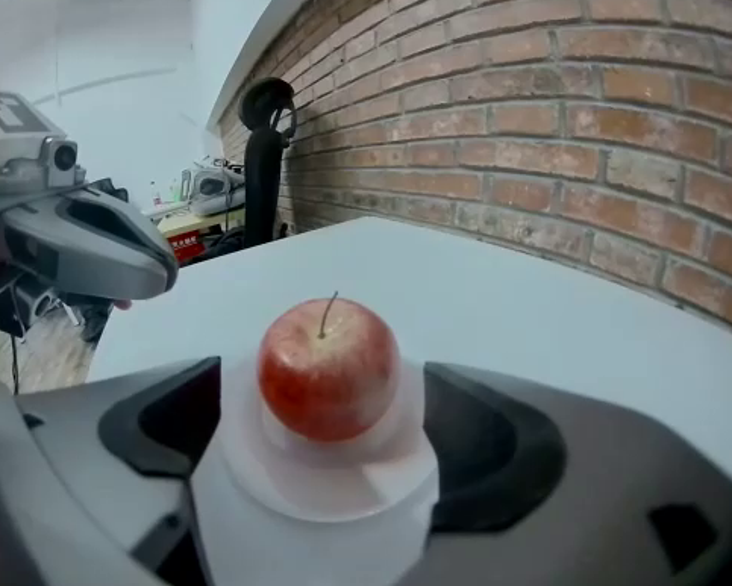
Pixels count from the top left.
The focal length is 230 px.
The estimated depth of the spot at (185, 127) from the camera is 137.4 cm.
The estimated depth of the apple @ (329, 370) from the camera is 9.5 cm.
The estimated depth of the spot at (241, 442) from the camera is 13.4 cm.
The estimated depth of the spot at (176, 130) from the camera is 133.1 cm.
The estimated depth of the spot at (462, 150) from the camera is 36.5 cm.
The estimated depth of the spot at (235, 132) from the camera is 122.2 cm.
